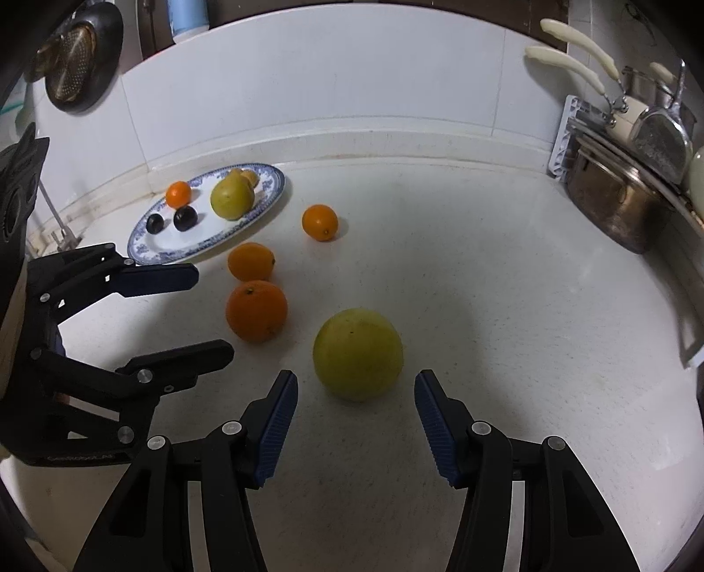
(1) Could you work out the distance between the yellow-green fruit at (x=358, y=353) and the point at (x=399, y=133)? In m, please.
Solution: The distance separating the yellow-green fruit at (x=358, y=353) and the point at (x=399, y=133) is roughly 0.345 m.
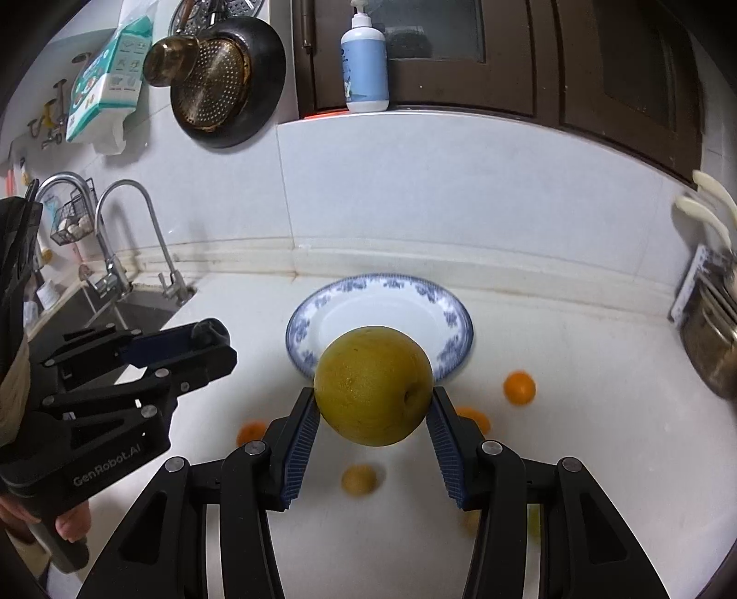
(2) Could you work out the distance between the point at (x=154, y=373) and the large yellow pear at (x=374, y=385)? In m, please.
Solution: The distance separating the point at (x=154, y=373) and the large yellow pear at (x=374, y=385) is roughly 0.096 m.
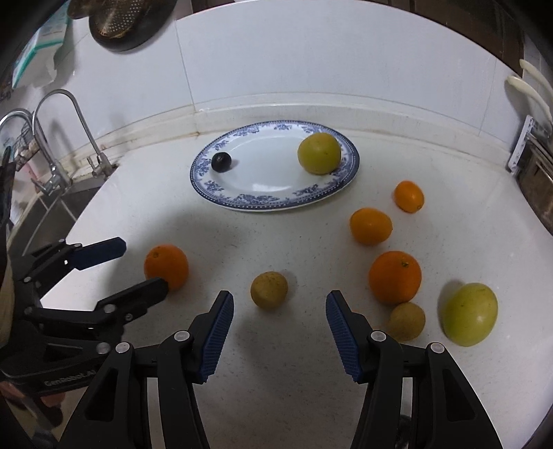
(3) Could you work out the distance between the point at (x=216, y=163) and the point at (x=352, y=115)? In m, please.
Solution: The distance separating the point at (x=216, y=163) and the point at (x=352, y=115) is roughly 0.238 m.
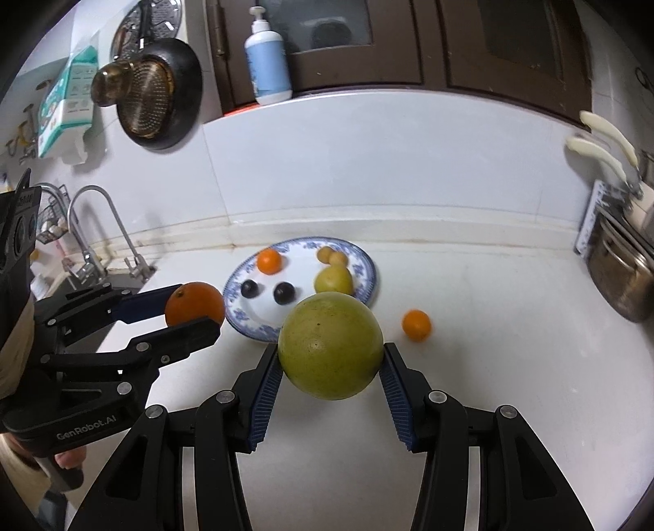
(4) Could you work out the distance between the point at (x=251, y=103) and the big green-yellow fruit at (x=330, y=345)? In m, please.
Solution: The distance separating the point at (x=251, y=103) and the big green-yellow fruit at (x=330, y=345) is roughly 0.457 m.
